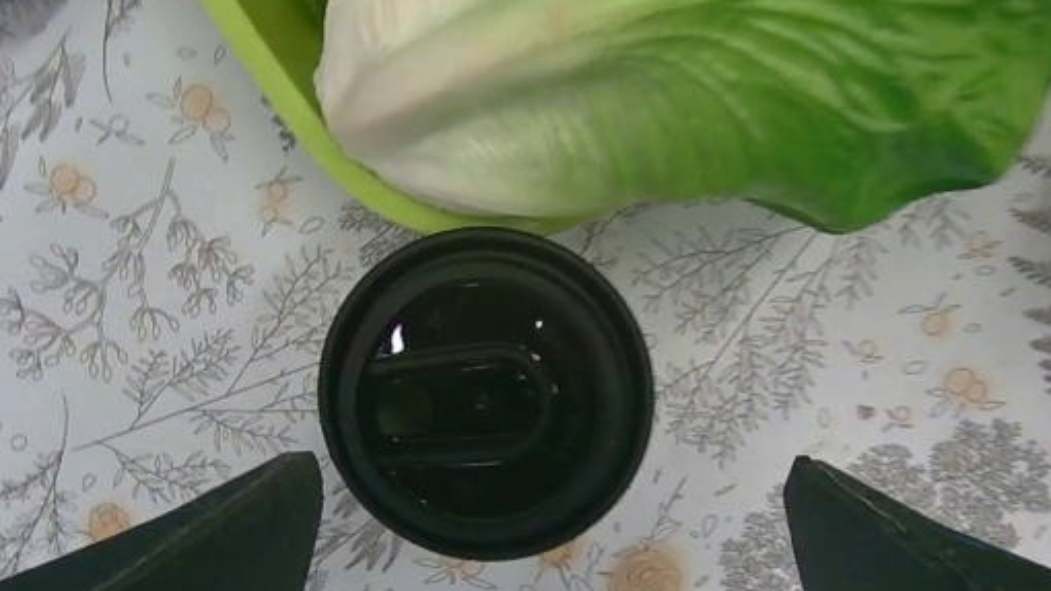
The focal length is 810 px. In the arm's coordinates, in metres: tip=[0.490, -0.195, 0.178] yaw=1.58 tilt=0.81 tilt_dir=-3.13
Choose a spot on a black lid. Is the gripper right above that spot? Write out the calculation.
Black lid: pixel (487, 392)
Spot straight below the gripper: (555, 436)
Offset right in the picture ≈ -0.017 m
Offset up in the picture ≈ 0.010 m
Picture right, in the arm's axes = (cos(yaw), sin(yaw)) = (cos(1.58), sin(1.58)) = (-0.009, 1.000)
Picture up, in the arm's axes = (-sin(yaw), cos(yaw)) = (-1.000, -0.009)
Move = offset right * picture right + offset up * picture up = -0.017 * (-0.009, 1.000) + 0.010 * (-1.000, -0.009) = (-0.010, -0.017) m
New position = tip + move = (0.490, -0.195) + (-0.010, -0.017) = (0.480, -0.212) m
Length of the move = sqrt((-0.010)^2 + (-0.017)^2) = 0.01972 m
Lined up (within 0.02 m)? 0.01972 < 0.02, so yes
